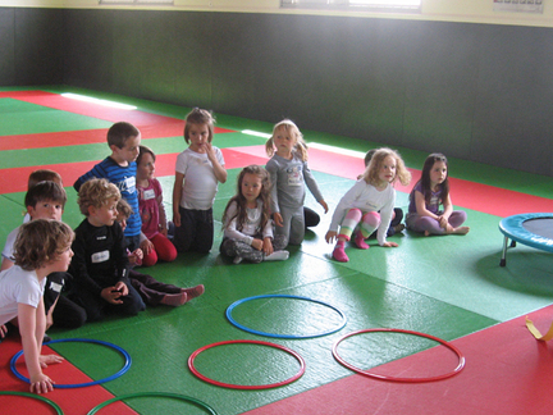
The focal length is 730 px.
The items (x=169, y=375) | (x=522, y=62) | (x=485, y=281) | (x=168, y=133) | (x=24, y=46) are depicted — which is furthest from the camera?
(x=24, y=46)

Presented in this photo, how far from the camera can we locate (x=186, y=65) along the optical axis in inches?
628

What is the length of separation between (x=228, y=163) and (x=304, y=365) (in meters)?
5.85

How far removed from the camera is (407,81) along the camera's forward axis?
11.5 metres

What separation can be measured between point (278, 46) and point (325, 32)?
127 cm

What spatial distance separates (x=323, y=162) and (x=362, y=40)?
2.93 m

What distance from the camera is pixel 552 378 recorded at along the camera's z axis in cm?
400

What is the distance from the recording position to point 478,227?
7202 millimetres

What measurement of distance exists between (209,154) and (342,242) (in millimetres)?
1323

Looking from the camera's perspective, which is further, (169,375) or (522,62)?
(522,62)

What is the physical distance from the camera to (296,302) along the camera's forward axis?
499cm

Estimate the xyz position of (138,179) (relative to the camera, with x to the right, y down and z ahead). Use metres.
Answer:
(-1.08, -0.21, 5.75)

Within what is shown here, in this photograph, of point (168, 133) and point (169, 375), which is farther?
point (168, 133)

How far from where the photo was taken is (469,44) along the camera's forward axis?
10596 mm

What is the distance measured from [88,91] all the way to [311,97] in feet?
24.0

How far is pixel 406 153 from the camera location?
11298 millimetres

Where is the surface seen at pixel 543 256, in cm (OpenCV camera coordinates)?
(231, 43, 630)

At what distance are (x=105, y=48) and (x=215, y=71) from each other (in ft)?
13.9

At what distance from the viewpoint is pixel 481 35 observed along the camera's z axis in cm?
1041

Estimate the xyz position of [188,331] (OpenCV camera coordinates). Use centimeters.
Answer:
(-53, 75, 447)

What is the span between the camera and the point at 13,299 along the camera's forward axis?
3549 mm

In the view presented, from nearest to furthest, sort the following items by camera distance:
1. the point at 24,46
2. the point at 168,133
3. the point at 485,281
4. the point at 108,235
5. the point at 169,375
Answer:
the point at 169,375, the point at 108,235, the point at 485,281, the point at 168,133, the point at 24,46

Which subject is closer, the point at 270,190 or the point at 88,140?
the point at 270,190
